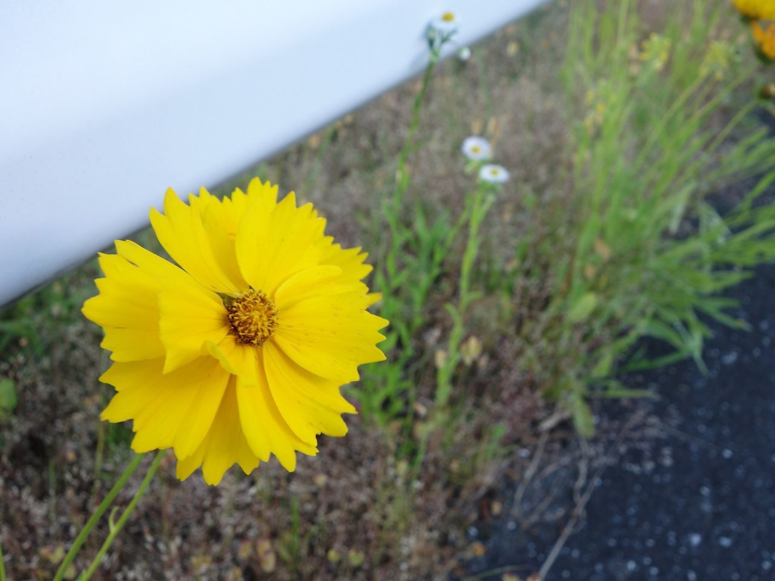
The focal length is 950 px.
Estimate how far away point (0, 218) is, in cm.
19.8
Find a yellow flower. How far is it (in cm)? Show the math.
Position in the image: (234, 330)
Edge pixels: (166, 446), (309, 204)
Size in the image = √((309 − 166)² + (446 − 204)²) = 281 px
True size ≈ 5.3 cm
Distance from the camera = focal length × true size / size in the image = 950 × 5.3 / 281 = 17.9 cm
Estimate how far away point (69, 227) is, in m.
0.220
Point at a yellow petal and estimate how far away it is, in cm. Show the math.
Position in the image: (166, 402)
Edge pixels: (111, 402), (219, 402)
Size in the image = 219 − 111 = 108 px
True size ≈ 2.0 cm
Distance from the camera = focal length × true size / size in the image = 950 × 2.0 / 108 = 17.6 cm
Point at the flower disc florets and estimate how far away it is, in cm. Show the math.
Position in the image: (252, 318)
Edge pixels: (247, 291), (257, 345)
Size in the image = √((257 − 247)² + (345 − 291)²) = 55 px
True size ≈ 1.1 cm
Distance from the camera = focal length × true size / size in the image = 950 × 1.1 / 55 = 19.0 cm
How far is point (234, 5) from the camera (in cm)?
24.5
